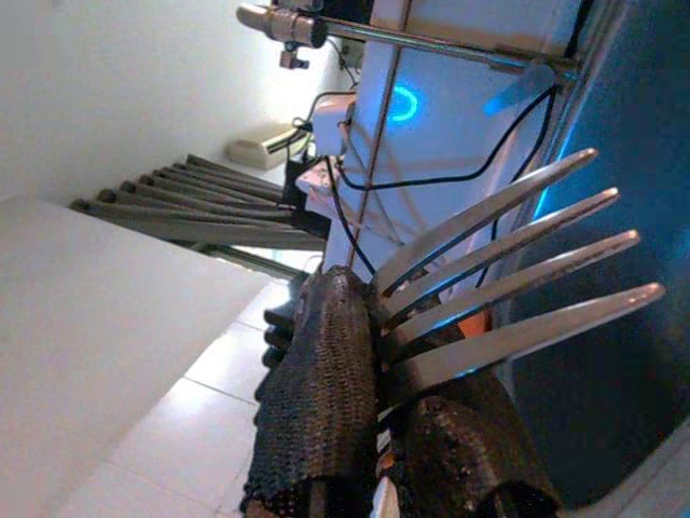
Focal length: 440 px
Q1. Along the viewing direction, how far away is the surface at [321, 323]?
A1. ~0.070 m.

Q2. What's the depth of the surface at [433, 440] in this frame?
A2. ~0.060 m.

Q3. Guess how far the surface at [440, 146] is from the lens.
A3. ~0.558 m.

Q4. What's the camera's distance to the surface at [112, 503]?
A4. ~0.860 m.

Q5. If I'm looking through this camera, how far away is the surface at [230, 477]?
A5. ~0.925 m.

Q6. The surface at [321, 323] is how far from the surface at [433, 440]?
A6. ~0.024 m.

Q7. Quick one: the surface at [368, 301] nearer the lens than the surface at [579, 105]? Return a boolean.
A7. True

